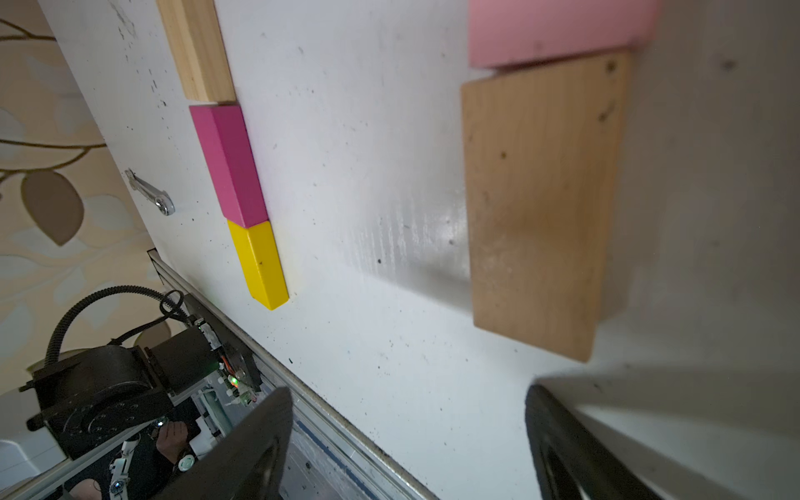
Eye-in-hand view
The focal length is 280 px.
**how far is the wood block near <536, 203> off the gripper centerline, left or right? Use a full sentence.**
Measured left/right from the fingertips, the wood block near <536, 203> sits 2.7 centimeters to the right.

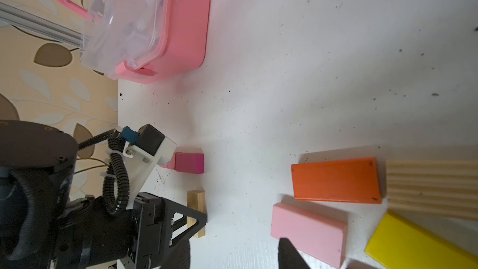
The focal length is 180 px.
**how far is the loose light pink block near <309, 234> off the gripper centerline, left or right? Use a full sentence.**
Measured left/right from the fingertips, the loose light pink block near <309, 234> sits 6.3 centimeters to the right.

